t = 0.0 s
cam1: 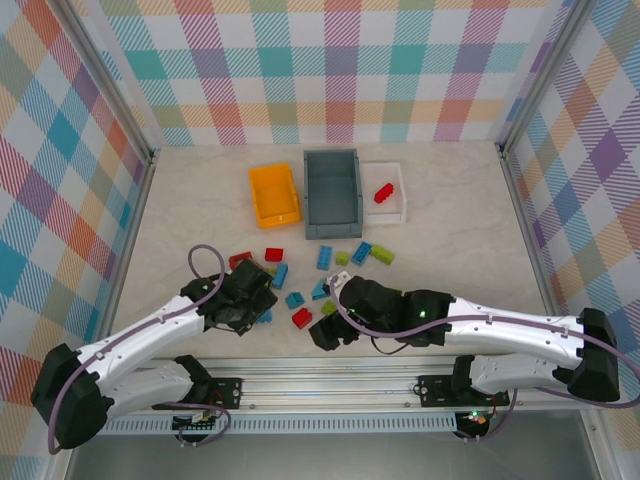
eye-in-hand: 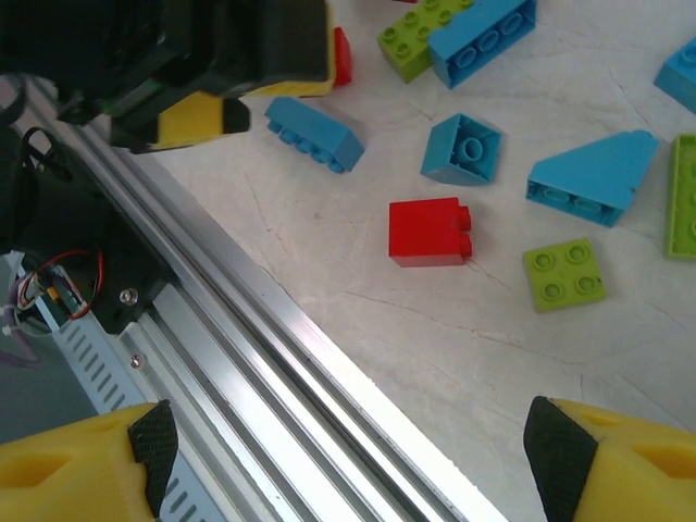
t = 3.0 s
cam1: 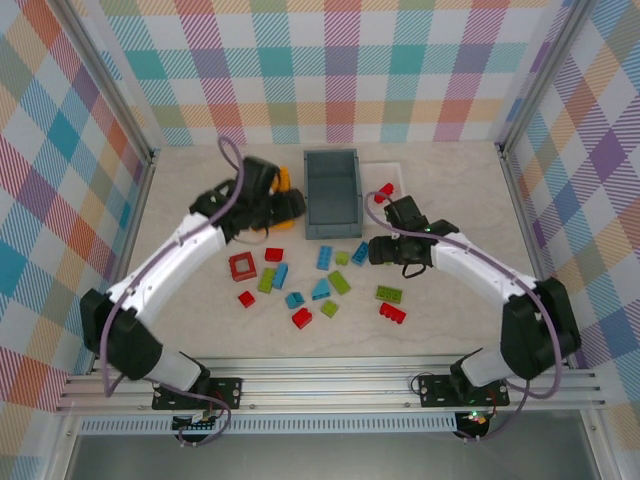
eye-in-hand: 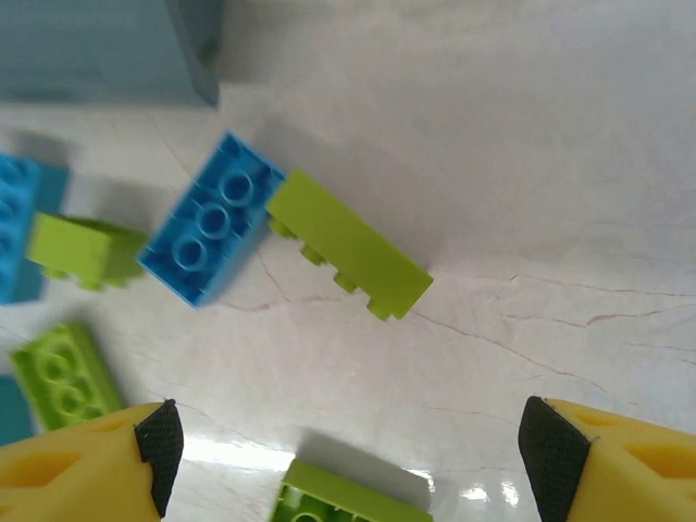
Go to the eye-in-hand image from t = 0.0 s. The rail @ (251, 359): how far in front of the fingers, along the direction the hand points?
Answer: 16.2 cm
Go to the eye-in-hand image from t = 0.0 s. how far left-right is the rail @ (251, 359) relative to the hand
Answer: 6.4 cm left
